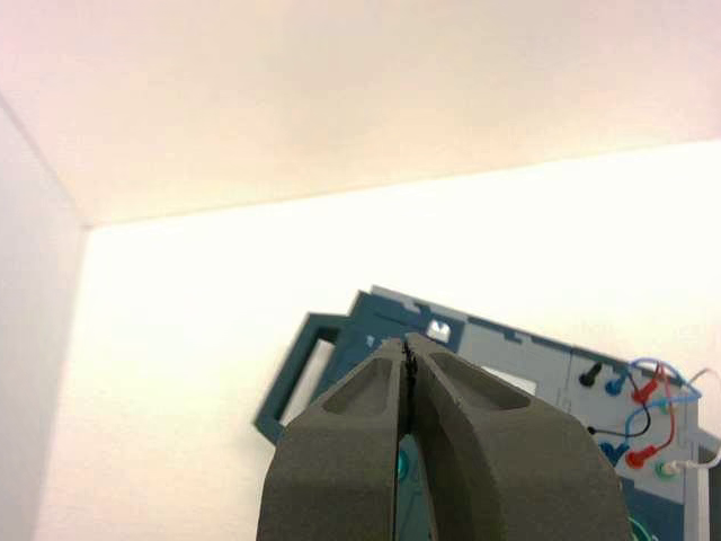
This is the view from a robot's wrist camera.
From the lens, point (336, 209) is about 65.3 cm away.
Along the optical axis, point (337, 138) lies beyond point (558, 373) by 17.9 cm.
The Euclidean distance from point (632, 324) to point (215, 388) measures 46.8 cm.
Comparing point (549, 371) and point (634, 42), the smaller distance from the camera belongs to point (549, 371).
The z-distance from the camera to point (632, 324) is 54.5 cm.
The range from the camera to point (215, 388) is 51.8 cm.
